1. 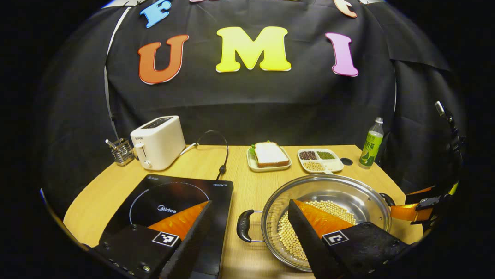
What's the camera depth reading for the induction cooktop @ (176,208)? 242mm, roughly.
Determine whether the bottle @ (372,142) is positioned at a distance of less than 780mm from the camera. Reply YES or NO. YES.
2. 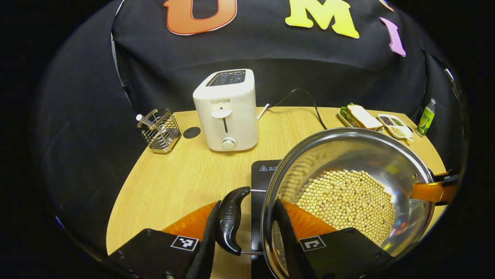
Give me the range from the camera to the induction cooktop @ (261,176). Roughly 218mm.
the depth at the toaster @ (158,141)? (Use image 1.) The depth is 411mm.
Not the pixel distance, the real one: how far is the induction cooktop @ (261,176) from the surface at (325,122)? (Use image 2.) Around 306mm.
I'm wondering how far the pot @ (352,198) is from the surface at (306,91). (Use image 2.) They're about 466mm apart.
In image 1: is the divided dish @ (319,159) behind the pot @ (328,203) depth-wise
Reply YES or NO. YES.
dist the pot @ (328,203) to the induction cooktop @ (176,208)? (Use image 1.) My estimate is 334mm.
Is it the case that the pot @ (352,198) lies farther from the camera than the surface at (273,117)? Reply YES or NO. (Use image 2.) NO.
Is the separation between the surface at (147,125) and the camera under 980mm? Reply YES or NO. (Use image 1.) YES.
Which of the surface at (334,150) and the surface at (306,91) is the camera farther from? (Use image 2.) The surface at (306,91) is deeper.
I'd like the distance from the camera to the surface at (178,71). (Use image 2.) It's about 449mm away.
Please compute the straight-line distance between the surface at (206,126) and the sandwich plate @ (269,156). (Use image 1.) It comes to 352mm.
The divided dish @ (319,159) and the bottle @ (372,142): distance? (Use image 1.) My estimate is 206mm.
